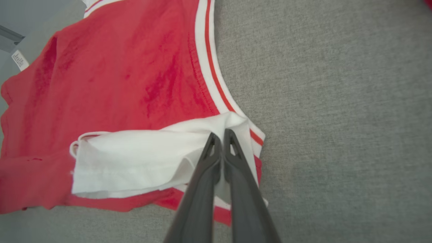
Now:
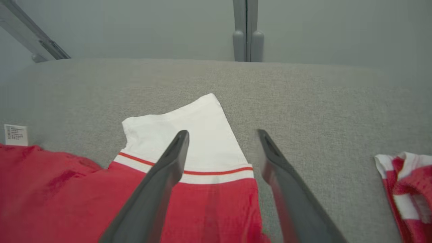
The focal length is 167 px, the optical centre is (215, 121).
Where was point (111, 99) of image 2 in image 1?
[75, 18]
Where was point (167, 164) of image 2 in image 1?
on the gripper
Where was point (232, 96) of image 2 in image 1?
out of view
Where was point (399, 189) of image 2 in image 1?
out of view
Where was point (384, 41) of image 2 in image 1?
out of view
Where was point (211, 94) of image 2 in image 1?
out of view
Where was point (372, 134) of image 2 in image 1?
out of view
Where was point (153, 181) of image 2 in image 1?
on the gripper
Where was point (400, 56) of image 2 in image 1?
out of view
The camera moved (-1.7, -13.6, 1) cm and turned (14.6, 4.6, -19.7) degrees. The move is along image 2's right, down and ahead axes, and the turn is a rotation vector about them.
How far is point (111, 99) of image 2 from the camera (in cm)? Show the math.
Match in image 1: (75, 18)
Lens distortion: too large to triangulate
Estimated depth ~ 27.9 cm
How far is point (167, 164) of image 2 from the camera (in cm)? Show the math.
Match in image 1: it moves with the camera, so can't triangulate
Estimated depth ~ 8.0 cm
